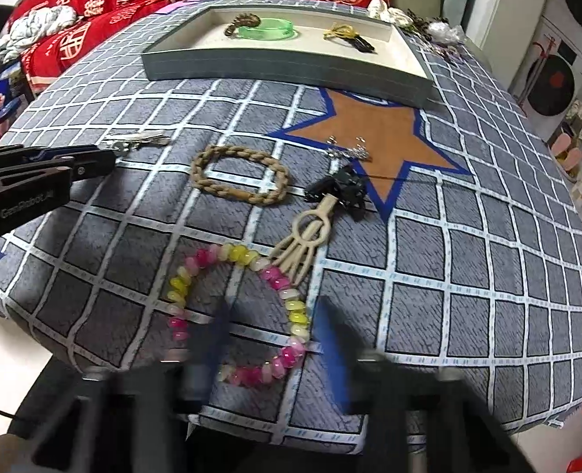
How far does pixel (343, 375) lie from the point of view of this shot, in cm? Pixel (343, 375) sits about 6.7cm away.
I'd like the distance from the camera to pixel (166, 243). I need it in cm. Approximately 13.8cm.
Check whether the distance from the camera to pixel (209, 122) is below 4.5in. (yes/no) no
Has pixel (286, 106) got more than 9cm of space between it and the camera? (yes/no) yes
